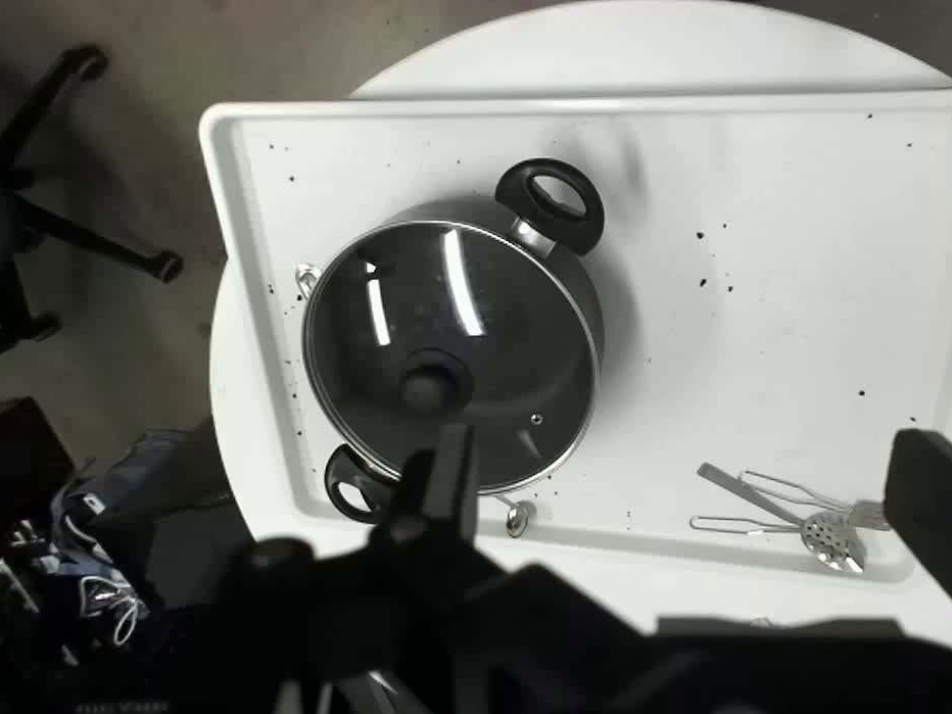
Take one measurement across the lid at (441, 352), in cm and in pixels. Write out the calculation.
Real span ~ 24.7 cm
Opposite edges: (302, 327), (596, 380)
Span in pixels = sqrt((596 - 302)**2 + (380 - 327)**2) = 299 px
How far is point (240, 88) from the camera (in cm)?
143.6
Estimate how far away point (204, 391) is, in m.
1.845
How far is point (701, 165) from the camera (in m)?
0.597
